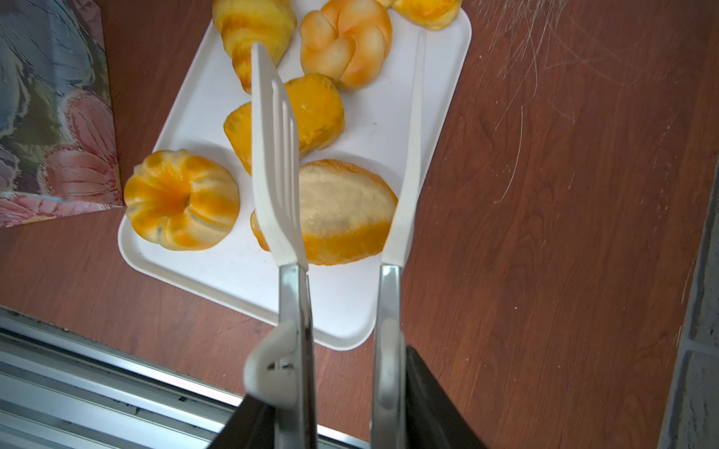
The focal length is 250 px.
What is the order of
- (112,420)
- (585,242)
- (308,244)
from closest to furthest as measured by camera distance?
(308,244) → (112,420) → (585,242)

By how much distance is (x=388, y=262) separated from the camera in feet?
0.25

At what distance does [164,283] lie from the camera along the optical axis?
256mm

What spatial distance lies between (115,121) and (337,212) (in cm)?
25.7

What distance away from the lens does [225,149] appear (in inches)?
10.49

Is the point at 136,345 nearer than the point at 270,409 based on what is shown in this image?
No

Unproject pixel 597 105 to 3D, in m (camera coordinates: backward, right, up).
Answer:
(-0.304, 0.303, 0.129)

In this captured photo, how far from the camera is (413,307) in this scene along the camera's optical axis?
0.27 m

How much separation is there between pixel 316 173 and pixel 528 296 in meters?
0.26

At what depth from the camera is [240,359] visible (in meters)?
0.26

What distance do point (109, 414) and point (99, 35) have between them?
0.36 m

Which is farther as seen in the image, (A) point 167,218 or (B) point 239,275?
(B) point 239,275

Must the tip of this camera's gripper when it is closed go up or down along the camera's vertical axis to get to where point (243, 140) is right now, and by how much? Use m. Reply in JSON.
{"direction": "up", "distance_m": 0.116}

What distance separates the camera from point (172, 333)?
25.3 cm

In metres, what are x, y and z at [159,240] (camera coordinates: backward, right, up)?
(-0.215, -0.160, -0.016)

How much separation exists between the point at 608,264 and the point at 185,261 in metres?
0.47

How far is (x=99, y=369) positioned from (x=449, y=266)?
37.6cm

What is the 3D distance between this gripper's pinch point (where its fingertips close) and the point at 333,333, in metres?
0.18

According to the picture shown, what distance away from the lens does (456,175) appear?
0.29 m

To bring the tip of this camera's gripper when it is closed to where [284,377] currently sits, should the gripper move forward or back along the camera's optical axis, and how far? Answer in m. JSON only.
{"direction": "back", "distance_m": 0.029}

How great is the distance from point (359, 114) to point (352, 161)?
0.165 feet

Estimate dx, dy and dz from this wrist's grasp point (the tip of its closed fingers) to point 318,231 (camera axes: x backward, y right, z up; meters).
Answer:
(-0.112, -0.024, 0.043)

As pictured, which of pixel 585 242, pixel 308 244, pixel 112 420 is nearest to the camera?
pixel 308 244

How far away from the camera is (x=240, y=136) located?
221 millimetres

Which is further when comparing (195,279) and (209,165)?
(195,279)

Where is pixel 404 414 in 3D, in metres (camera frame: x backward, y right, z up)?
(-0.071, 0.016, -0.051)

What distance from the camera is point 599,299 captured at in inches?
11.29
